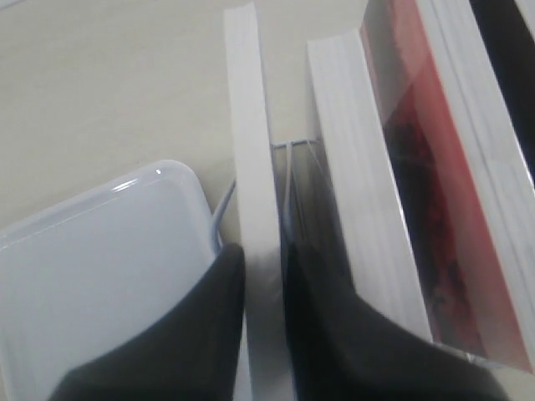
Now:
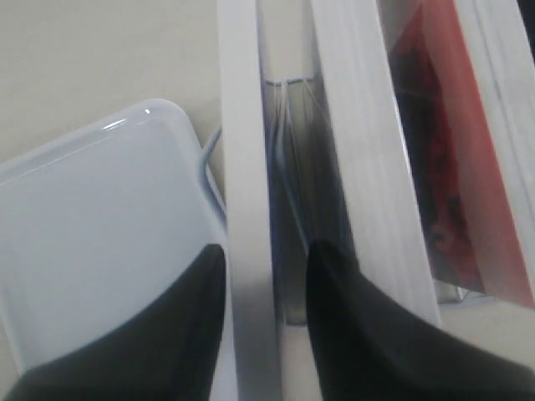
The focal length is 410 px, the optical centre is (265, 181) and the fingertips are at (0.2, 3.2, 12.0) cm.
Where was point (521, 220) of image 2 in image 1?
[514, 284]
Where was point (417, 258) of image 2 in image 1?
[416, 310]
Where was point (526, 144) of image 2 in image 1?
[514, 213]
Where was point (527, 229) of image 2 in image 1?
[520, 293]
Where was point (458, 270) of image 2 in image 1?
[461, 332]
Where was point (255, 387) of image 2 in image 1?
out of view
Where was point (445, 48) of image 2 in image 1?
[437, 124]
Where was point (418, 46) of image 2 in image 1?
[411, 120]
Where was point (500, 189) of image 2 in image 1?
[493, 255]
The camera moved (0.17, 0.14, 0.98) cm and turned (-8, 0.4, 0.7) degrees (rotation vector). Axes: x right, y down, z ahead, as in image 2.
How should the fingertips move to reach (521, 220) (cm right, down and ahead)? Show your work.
In image 1: (514, 284)
Lens distortion: small
Corrected for the turn = (514, 284) rotated by (8, -0.4, -0.7) degrees = (505, 222)
Disparity in x = 505 - 521 = -16 px
Pixels from centre = 505 - 265 = 240 px
Depth = (focal length * move right - pixels from centre * move ahead) / disparity = (410 * 0.17 - 240 * 0.98) / (-16) = (69.7 - 235.2) / (-16) = -165.5 / (-16) = 10.3 cm
Right of the camera ≈ 6.3 cm
Down from the camera ≈ 0.9 cm
Offset = (right, down, depth) - fingertips = (6.3, 0.9, 10.3) - (0.2, 3.2, 12.0) = (6.1, -2.3, -1.7) cm
Between the fingers? no
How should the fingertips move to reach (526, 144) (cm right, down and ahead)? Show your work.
In image 1: (514, 213)
Lens distortion: small
Corrected for the turn = (514, 213) rotated by (8, -0.4, -0.7) degrees = (510, 153)
Disparity in x = 510 - 526 = -16 px
Pixels from centre = 510 - 265 = 245 px
Depth = (focal length * move right - pixels from centre * move ahead) / disparity = (410 * 0.17 - 245 * 0.98) / (-16) = (69.7 - 240.1) / (-16) = -170.4 / (-16) = 10.7 cm
Right of the camera ≈ 6.7 cm
Down from the camera ≈ -1.0 cm
Offset = (right, down, depth) - fingertips = (6.7, -1.0, 10.7) - (0.2, 3.2, 12.0) = (6.5, -4.2, -1.3) cm
Between the fingers? no
